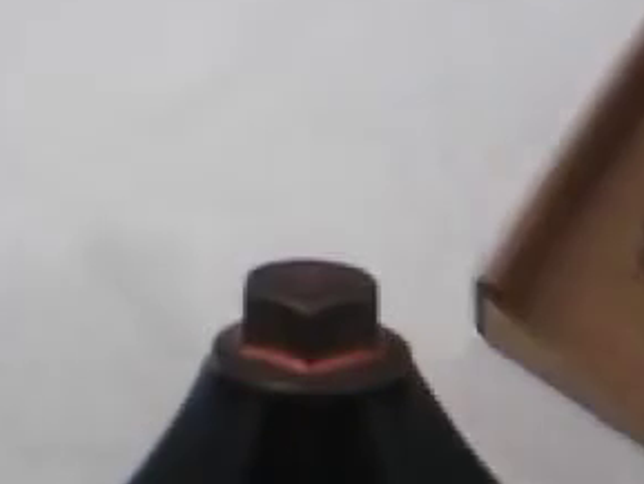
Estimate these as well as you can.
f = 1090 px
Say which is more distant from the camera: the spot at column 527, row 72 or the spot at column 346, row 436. The spot at column 527, row 72
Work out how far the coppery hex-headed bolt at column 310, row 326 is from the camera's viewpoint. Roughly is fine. 0.10m
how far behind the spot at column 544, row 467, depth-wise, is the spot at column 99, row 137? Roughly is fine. 0.06m
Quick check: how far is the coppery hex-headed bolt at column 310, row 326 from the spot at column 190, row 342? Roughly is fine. 0.27m
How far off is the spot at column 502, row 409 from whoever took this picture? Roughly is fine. 0.35m
